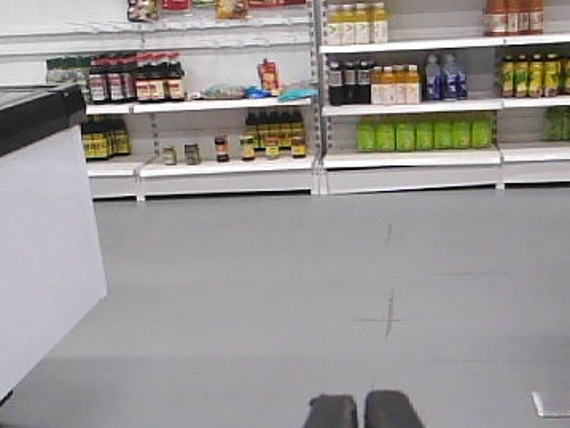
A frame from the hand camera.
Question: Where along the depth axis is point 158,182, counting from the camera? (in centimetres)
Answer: Point 158,182 sits about 413 centimetres away.

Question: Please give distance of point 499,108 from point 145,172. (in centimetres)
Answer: approx 186 centimetres

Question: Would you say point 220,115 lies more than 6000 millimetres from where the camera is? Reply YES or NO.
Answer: NO

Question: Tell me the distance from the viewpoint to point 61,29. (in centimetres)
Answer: The depth is 435 centimetres.

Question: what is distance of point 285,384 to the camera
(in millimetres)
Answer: About 2143 millimetres from the camera.

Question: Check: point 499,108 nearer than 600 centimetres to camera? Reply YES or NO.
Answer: YES

